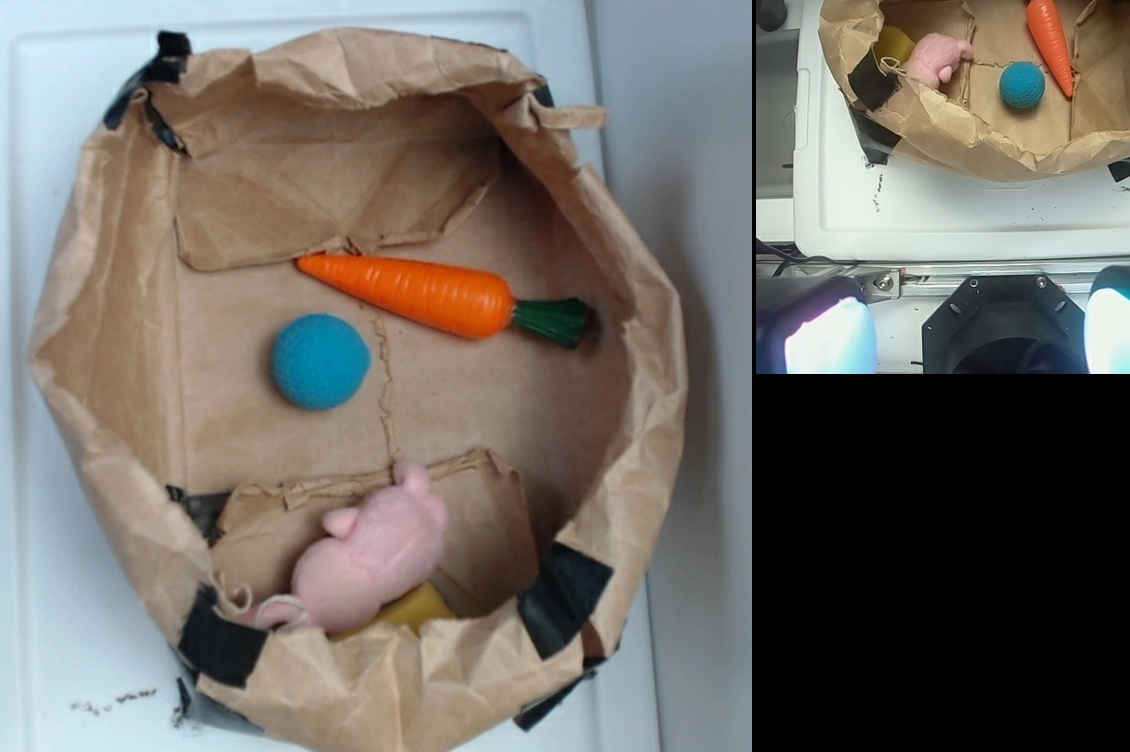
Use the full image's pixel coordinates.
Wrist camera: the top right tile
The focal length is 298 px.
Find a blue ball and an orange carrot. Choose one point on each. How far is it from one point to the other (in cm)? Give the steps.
Blue ball: pixel (1020, 84), depth ≈ 26.0 cm
Orange carrot: pixel (1048, 29), depth ≈ 26.8 cm
Gap in the image plane ≈ 6.1 cm
Depth gap = 26.8 - 26.0 = 0.8 cm
Distance = sqrt(gap in the image plane^2 + depth gap^2) = sqrt(6.1^2 + 0.8^2) = 6.2 cm
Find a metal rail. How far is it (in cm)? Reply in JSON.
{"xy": [1072, 274], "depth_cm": 27.7}
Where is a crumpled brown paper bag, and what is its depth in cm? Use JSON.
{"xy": [992, 149], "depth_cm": 15.9}
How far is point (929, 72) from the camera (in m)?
0.250
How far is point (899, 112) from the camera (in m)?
0.174
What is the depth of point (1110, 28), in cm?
28.3
